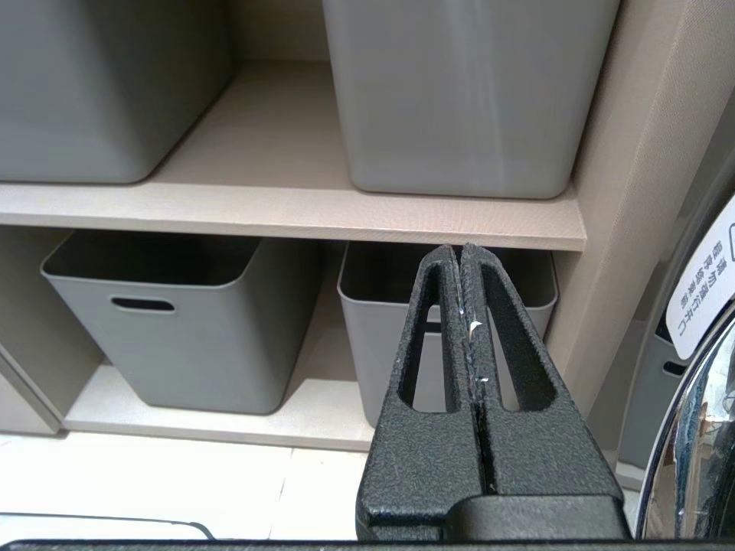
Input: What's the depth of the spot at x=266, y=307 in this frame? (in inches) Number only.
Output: 27.2
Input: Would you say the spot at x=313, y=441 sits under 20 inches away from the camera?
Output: no
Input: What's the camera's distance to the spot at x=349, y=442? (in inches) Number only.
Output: 30.6
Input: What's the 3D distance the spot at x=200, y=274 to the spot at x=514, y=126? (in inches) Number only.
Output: 26.0
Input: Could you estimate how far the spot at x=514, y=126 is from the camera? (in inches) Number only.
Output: 17.4
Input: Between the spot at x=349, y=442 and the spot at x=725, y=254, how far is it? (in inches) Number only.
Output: 25.7
